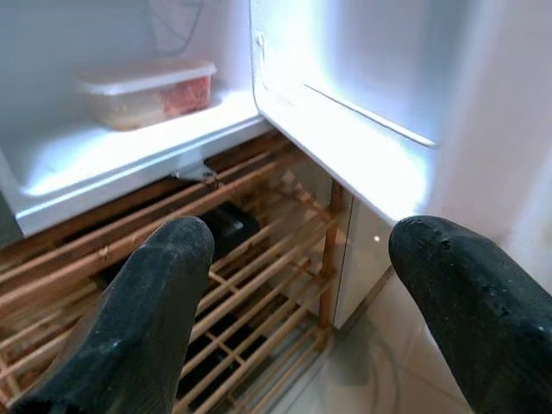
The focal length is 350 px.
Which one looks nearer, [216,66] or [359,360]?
[216,66]

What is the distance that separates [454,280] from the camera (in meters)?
0.072

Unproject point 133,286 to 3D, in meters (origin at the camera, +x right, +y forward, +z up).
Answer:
(-0.026, 0.064, -0.015)

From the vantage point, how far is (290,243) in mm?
635

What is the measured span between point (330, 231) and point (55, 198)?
0.522m

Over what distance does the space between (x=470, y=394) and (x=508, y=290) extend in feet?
0.083

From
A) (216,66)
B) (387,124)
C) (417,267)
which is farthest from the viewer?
(216,66)

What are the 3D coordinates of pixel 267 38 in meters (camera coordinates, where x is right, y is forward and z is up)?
(-0.009, 0.419, 0.197)

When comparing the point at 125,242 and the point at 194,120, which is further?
the point at 194,120

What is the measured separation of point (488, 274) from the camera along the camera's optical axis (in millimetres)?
65

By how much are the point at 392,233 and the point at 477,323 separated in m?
0.038

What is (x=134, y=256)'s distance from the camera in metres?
0.072

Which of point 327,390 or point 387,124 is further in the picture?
point 327,390

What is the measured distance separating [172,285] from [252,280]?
0.469 meters

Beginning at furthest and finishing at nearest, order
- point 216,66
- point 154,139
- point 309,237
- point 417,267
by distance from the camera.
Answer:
point 309,237, point 216,66, point 154,139, point 417,267

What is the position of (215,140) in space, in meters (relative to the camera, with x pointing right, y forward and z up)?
(-0.071, 0.413, 0.074)

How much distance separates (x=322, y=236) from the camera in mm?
696

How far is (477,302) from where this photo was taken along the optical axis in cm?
6.6

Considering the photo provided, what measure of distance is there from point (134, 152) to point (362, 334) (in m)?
0.806

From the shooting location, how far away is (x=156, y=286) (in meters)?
0.064

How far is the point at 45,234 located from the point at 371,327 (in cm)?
86.4

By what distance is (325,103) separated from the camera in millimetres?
356

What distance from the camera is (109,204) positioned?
363 mm
